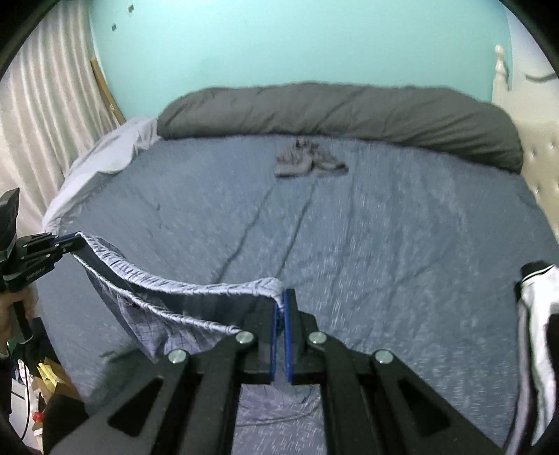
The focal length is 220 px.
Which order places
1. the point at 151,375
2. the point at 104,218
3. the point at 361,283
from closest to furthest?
the point at 151,375 < the point at 361,283 < the point at 104,218

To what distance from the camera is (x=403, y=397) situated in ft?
0.148

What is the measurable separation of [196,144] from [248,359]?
1.049 metres

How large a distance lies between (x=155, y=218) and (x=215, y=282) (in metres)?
0.339

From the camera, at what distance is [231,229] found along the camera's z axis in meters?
0.500

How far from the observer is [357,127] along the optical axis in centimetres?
66.9

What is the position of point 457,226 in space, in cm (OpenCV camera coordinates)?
(43.1, -3.4, 38.3)

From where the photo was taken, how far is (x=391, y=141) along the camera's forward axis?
25.16 inches

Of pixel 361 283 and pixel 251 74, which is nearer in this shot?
pixel 361 283

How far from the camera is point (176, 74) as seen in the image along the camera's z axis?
3.255ft

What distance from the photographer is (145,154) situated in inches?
39.93

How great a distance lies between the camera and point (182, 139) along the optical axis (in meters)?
0.997

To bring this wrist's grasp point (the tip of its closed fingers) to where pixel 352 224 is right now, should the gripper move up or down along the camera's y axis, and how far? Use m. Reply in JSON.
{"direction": "up", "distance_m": 0.072}

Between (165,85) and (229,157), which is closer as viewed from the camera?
(229,157)

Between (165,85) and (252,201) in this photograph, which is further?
(165,85)

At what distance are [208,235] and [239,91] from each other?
0.816m

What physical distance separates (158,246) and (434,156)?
91.8 centimetres

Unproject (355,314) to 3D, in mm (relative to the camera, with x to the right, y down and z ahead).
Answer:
(127, 123, 327)

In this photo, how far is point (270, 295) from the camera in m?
0.120

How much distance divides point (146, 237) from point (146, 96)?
4.752 ft

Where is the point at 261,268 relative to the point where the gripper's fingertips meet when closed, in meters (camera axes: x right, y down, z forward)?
(-0.035, 0.019, 0.287)

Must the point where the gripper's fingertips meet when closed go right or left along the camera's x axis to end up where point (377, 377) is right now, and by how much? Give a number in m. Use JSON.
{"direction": "right", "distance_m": 0.033}

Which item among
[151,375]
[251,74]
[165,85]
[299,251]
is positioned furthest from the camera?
[165,85]

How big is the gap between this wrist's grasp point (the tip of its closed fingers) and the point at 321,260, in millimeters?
288

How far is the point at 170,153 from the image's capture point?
90.5 cm

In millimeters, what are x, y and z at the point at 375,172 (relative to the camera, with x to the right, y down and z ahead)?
(284, -200, 567)

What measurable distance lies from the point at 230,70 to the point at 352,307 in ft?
4.231
